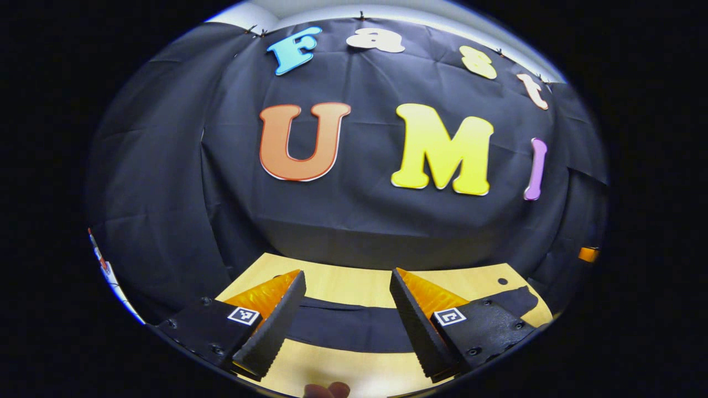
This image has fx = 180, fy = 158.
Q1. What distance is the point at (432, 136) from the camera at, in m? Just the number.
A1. 0.444

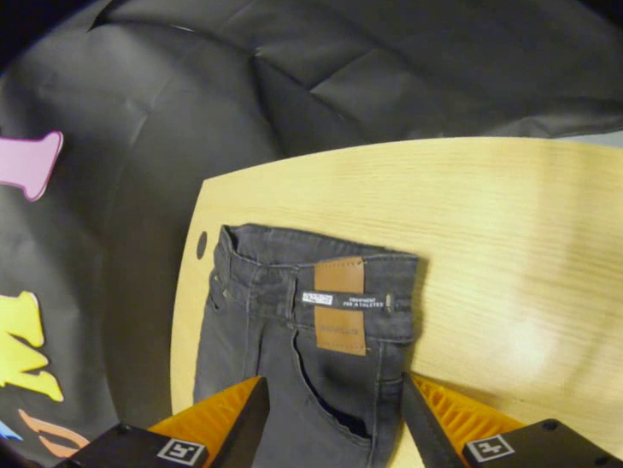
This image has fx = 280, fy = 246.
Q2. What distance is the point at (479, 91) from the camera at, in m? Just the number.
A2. 0.586

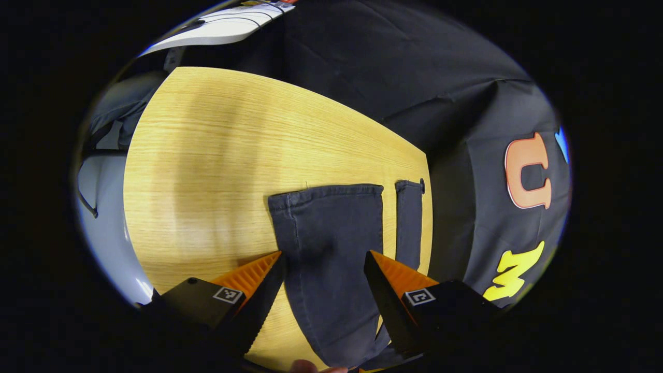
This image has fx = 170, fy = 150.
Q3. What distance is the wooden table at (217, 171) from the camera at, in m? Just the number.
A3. 0.108

